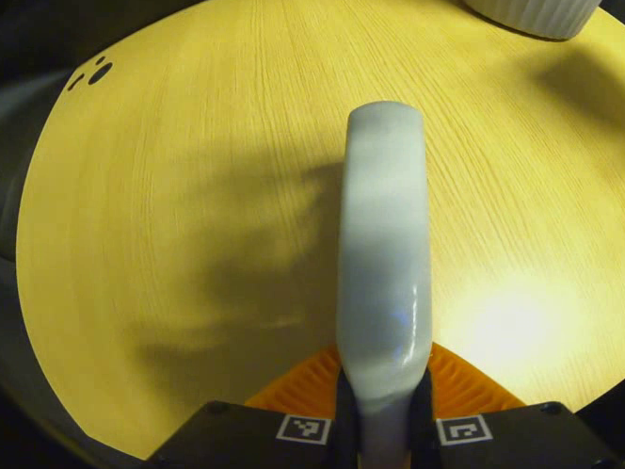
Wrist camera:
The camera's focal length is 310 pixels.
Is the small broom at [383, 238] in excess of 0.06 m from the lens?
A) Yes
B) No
A

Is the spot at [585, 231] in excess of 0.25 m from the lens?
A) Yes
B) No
B

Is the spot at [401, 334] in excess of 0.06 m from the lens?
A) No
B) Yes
B

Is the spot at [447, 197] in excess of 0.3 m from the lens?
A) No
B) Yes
A

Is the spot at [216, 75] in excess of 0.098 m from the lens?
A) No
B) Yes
B

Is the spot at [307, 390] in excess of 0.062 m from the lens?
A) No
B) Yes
B

